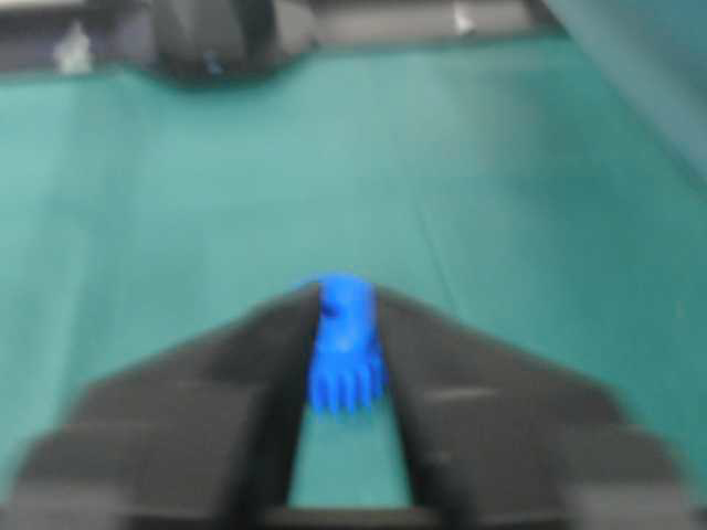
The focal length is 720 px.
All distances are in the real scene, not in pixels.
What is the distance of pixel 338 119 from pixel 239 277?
0.209 meters

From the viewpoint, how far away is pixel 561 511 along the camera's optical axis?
8.1 cm

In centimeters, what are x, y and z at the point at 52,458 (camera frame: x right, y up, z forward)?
(-3.4, -2.1, 8.2)

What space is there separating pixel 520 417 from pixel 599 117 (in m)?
0.585

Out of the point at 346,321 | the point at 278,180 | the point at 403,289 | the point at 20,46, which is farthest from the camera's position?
the point at 20,46

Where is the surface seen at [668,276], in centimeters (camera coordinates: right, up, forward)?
(21.3, -0.1, 47.9)

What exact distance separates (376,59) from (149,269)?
34.4cm

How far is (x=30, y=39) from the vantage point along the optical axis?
29.52 inches

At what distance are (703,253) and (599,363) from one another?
137mm

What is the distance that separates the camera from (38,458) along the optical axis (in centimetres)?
8.3

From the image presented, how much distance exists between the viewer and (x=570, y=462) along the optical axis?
0.267ft

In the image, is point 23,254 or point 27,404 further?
point 23,254

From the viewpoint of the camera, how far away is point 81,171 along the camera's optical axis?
1.884 ft

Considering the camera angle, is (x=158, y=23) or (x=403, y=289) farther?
(x=158, y=23)

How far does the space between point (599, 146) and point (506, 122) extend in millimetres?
81

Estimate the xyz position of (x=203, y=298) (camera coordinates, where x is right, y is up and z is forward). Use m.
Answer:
(-0.095, -0.015, 0.468)

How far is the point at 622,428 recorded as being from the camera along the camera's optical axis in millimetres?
87

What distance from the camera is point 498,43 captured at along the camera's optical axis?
0.729m

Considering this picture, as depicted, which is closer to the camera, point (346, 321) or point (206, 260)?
point (346, 321)

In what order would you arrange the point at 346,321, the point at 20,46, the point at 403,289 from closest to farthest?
the point at 346,321, the point at 403,289, the point at 20,46

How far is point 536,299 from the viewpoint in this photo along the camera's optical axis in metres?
0.465

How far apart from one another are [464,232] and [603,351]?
134mm

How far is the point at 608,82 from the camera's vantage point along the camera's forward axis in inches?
26.33
